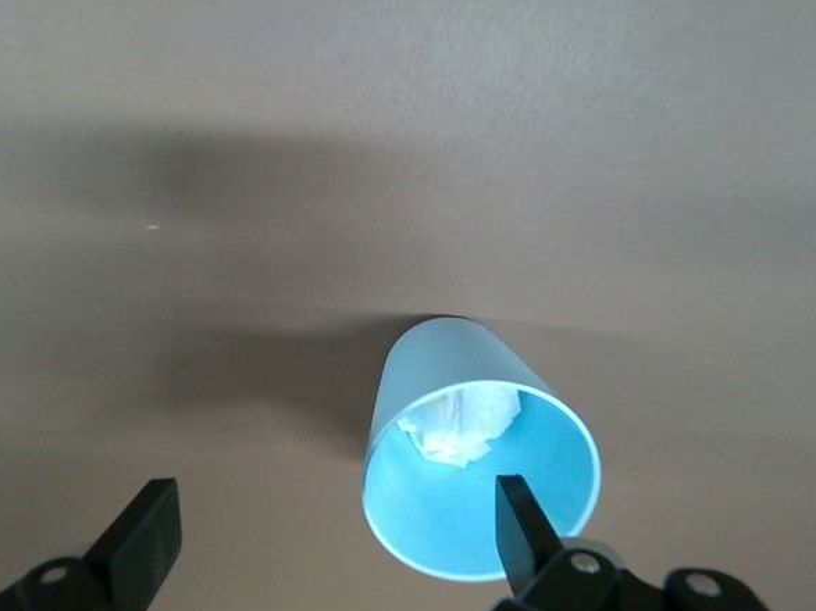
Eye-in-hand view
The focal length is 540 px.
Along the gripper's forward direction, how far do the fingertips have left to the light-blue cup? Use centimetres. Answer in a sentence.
It's 3.9 cm.
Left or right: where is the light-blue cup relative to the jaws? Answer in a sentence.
I'd say right.
